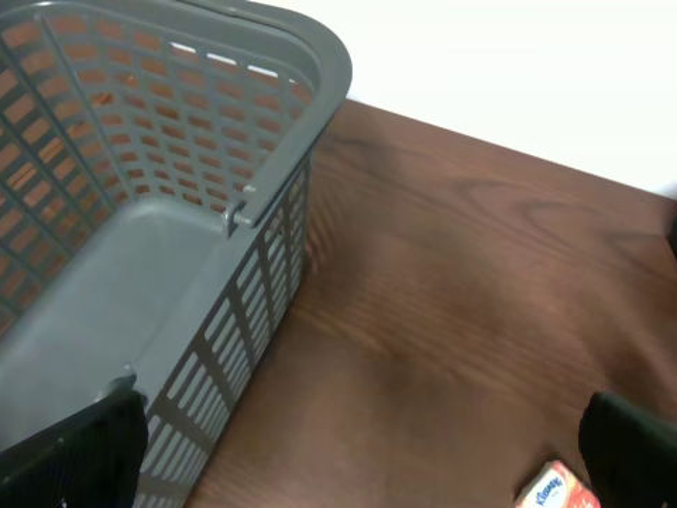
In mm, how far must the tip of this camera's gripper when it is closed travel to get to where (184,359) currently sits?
127

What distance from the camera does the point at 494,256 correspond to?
21.40 inches

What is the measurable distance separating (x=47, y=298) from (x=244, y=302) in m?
0.31

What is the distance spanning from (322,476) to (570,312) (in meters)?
0.32

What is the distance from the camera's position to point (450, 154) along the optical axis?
2.077ft

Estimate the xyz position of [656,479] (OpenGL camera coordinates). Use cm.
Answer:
(5.2, -3.7, -7.1)

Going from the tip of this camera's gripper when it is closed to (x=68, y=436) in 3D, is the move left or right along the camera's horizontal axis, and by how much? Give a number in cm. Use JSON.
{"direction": "left", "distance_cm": 4.8}

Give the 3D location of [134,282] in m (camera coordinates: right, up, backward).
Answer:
(-0.223, -0.032, -0.512)

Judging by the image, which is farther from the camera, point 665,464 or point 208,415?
point 208,415

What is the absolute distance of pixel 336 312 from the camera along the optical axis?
0.51m

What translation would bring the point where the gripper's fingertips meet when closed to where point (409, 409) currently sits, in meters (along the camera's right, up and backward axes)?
(0.067, -0.120, -0.354)

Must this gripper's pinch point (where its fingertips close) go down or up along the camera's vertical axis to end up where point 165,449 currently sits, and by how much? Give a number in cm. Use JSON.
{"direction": "down", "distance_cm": 7.7}

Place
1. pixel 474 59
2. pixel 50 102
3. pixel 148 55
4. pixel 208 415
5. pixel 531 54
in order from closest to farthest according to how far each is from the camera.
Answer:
1. pixel 208 415
2. pixel 148 55
3. pixel 50 102
4. pixel 531 54
5. pixel 474 59

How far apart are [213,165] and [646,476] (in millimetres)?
469

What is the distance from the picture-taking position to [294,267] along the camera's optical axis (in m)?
0.42

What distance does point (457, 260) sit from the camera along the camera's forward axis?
0.54m

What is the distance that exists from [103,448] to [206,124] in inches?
16.07

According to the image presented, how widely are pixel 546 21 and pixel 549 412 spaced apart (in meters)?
0.42

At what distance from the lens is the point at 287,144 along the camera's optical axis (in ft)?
0.82

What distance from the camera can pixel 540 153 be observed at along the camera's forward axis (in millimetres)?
627

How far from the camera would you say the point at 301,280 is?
0.52m

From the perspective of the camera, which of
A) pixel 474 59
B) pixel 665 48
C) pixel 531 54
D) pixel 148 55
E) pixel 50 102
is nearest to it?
pixel 148 55

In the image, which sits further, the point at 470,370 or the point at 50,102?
the point at 470,370

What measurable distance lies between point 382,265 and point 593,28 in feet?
1.14

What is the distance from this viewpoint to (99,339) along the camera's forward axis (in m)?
0.48

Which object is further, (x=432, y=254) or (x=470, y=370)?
(x=432, y=254)

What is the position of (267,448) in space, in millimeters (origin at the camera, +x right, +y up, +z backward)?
(-66, -182, -432)
